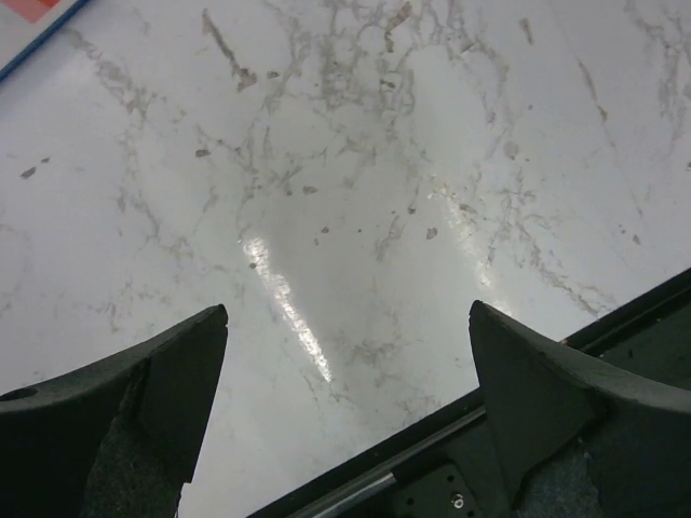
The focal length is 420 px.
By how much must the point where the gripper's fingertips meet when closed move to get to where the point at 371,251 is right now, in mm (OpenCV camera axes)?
(18, -26, 193)

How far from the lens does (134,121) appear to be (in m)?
0.313

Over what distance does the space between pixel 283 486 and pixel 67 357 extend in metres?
0.205

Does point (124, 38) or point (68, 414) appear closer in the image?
point (68, 414)

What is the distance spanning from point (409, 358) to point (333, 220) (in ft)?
0.435

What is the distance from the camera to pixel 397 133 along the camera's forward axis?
0.332m

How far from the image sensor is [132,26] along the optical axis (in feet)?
1.000

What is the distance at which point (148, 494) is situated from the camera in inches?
3.60

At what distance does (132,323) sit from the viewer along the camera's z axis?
1.088 feet

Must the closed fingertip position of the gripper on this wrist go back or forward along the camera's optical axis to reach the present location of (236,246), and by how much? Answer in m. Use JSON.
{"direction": "forward", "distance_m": 0.182}

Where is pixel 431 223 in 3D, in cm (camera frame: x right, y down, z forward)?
(6.4, -3.0, 34.4)

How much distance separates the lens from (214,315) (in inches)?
5.30

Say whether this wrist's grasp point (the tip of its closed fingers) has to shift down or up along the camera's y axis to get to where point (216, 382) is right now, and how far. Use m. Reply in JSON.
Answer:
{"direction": "down", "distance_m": 0.020}

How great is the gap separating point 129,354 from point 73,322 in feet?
0.928

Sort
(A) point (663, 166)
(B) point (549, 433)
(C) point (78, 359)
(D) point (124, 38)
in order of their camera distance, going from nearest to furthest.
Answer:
(B) point (549, 433) → (D) point (124, 38) → (C) point (78, 359) → (A) point (663, 166)

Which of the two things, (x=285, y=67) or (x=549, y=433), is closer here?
(x=549, y=433)

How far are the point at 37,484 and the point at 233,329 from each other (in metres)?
0.283

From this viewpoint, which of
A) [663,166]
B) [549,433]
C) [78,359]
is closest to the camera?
[549,433]

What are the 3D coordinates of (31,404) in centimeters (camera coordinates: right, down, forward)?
(-5.0, 2.3, 6.6)

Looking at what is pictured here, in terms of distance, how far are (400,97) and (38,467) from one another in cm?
32.1

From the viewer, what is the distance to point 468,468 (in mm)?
371

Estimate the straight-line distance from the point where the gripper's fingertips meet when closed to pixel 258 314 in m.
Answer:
0.206

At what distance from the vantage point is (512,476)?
0.110 metres

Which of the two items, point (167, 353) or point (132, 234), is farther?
point (132, 234)

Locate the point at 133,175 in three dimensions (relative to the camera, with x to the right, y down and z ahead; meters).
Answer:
(-0.166, -0.065, 0.318)

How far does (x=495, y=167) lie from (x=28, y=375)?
0.406 m

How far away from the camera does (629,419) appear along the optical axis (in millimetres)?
62
